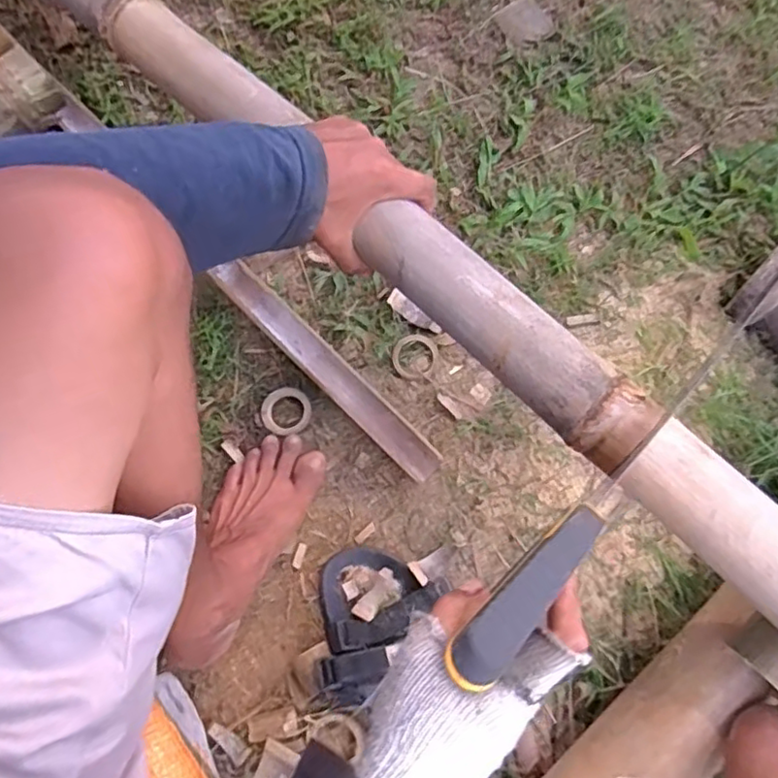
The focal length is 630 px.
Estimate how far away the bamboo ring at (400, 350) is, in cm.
73.0
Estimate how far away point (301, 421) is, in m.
0.707
